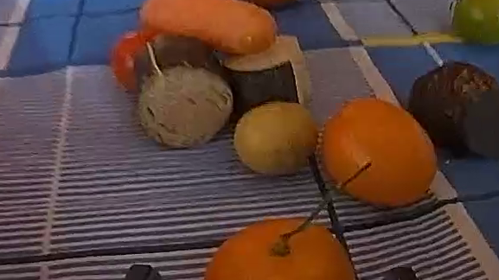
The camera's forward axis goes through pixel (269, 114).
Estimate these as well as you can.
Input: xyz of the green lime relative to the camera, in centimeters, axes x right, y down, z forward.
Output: (10.9, -6.2, 24.9)
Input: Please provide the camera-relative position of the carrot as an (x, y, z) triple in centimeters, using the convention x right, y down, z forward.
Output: (-2.4, -4.6, 20.1)
